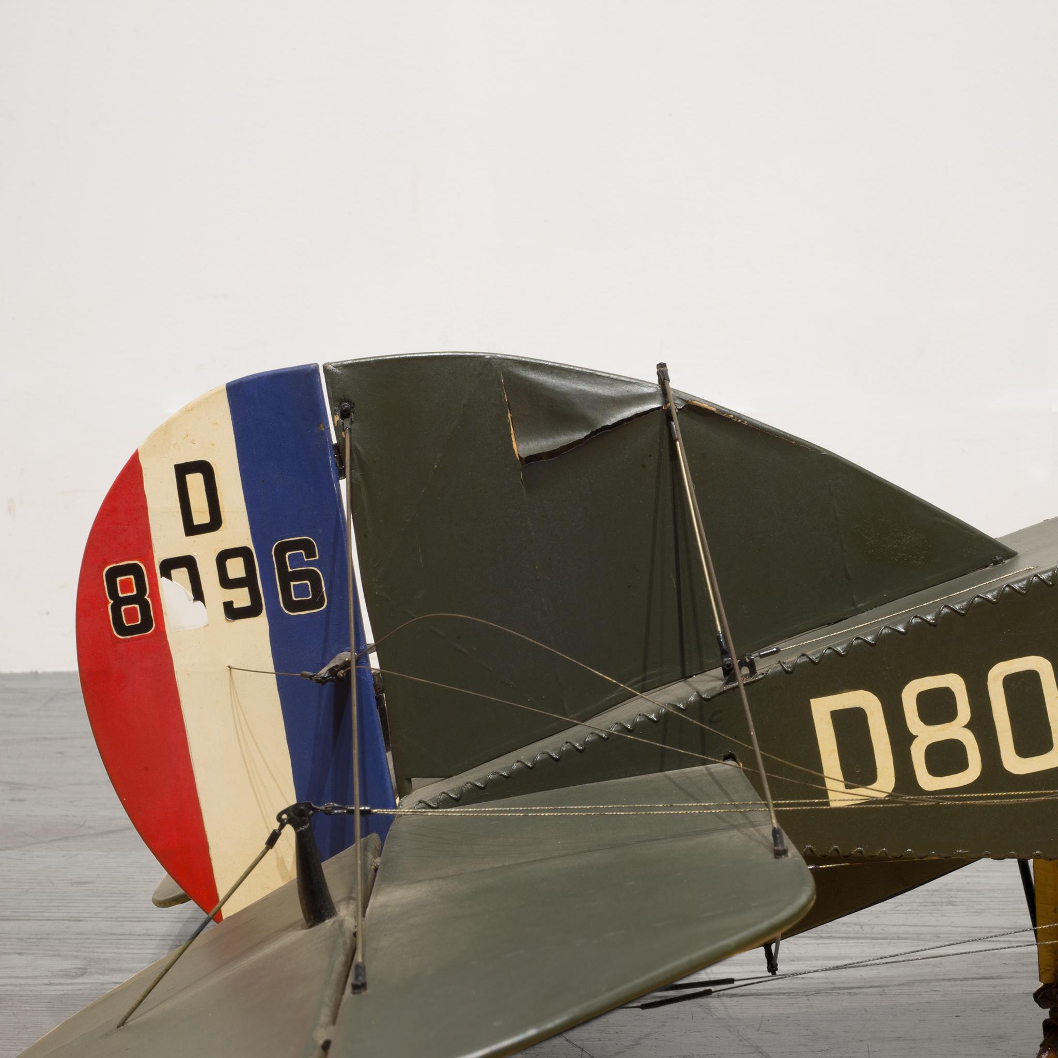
depth reading for the rigging wire at x=615, y=682 (inches): 23
